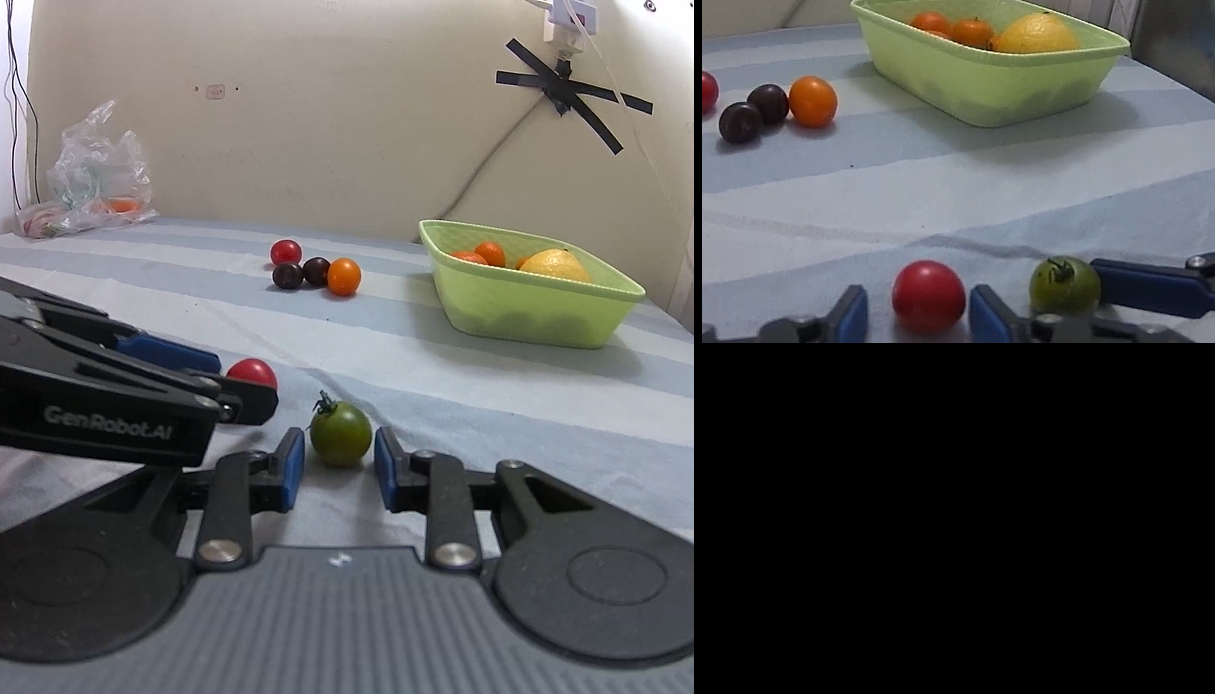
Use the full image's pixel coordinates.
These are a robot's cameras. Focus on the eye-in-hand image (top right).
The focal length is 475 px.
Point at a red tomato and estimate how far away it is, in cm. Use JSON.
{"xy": [928, 296], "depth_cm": 15.2}
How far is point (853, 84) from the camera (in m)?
0.34
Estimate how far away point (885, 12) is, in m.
0.37
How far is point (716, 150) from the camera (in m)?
0.25
